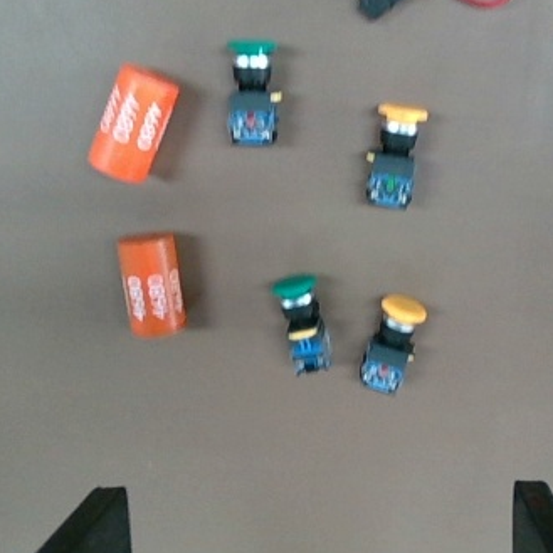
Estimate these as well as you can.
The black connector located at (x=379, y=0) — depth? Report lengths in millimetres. About 494 millimetres.
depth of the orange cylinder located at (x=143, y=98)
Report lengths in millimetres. About 486 millimetres.
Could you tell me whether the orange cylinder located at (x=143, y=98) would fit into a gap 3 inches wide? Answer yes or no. Yes.
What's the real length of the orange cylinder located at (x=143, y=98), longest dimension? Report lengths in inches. About 3.4 inches.
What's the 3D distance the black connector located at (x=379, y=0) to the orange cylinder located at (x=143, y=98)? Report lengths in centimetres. About 19.2 centimetres.
